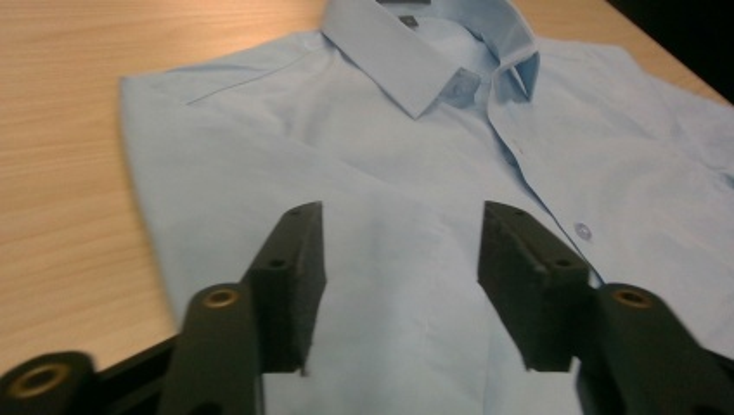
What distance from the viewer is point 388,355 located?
0.156 m

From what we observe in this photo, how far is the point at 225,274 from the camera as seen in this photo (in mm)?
157

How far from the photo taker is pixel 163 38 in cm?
23.1

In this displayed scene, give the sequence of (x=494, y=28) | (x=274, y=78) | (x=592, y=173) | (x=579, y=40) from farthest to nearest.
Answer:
(x=579, y=40) > (x=494, y=28) > (x=592, y=173) > (x=274, y=78)

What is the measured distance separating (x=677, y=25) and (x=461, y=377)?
69.2 centimetres

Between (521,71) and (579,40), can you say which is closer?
(521,71)

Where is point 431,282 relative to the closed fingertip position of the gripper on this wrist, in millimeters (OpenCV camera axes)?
(22, 29, 70)

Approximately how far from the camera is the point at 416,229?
200mm

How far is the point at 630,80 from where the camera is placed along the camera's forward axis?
39.5 centimetres

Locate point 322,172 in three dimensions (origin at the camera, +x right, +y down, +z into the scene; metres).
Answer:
(-0.024, -0.019, 0.203)

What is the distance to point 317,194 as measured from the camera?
0.634ft

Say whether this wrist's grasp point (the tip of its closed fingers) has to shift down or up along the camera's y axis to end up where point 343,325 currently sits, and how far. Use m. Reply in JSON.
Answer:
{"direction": "down", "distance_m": 0.042}

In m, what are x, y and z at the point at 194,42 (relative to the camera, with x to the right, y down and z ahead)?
(-0.110, -0.105, 0.237)

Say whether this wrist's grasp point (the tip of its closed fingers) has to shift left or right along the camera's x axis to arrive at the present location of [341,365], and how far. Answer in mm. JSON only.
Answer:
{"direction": "left", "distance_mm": 20}

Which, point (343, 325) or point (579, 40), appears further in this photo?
point (579, 40)

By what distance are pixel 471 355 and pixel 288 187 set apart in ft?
0.389

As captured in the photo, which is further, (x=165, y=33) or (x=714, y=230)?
(x=714, y=230)

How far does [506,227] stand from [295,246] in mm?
49

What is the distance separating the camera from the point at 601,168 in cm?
28.2

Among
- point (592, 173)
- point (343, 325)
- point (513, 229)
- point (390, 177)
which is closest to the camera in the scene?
point (513, 229)

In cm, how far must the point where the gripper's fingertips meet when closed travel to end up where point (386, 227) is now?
8.1

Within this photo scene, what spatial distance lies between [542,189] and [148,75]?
0.248 m

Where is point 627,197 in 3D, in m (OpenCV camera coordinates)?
(0.190, -0.007, 0.272)

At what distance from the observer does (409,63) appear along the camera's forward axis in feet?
0.830

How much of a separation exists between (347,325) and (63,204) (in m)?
0.131

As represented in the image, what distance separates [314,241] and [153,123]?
0.483 ft

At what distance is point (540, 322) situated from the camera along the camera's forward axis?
0.073 metres
